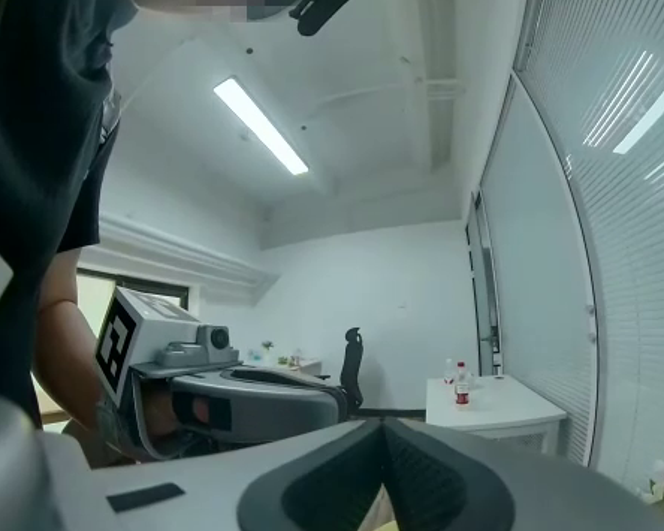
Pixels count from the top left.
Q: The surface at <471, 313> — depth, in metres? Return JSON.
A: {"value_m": 2.310}
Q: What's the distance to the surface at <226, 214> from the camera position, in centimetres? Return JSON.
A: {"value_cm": 334.4}
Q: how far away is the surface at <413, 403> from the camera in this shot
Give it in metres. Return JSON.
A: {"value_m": 2.287}
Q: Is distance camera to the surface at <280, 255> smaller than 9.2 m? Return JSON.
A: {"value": true}
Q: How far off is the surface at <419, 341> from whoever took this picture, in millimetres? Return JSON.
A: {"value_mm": 2477}
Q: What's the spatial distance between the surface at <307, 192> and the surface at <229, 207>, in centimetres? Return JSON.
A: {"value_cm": 121.6}
